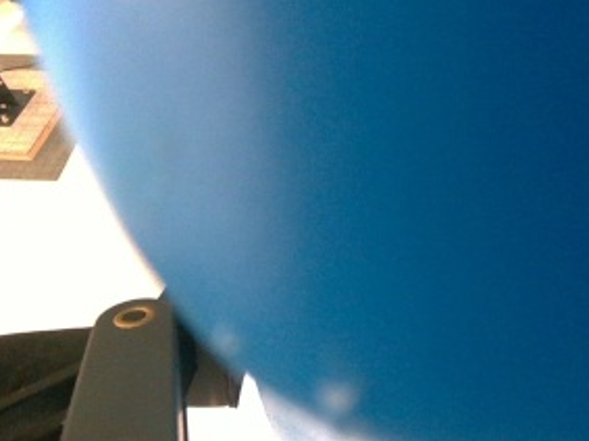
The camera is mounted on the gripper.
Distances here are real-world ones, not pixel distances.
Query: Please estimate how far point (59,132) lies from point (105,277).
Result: 24.6in
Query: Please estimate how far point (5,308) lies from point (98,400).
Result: 48.0in
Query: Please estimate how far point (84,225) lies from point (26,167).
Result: 13.1in
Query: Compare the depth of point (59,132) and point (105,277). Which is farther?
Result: point (59,132)
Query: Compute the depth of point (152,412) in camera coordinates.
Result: 2.4in
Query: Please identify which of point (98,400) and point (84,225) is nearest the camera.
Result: point (98,400)
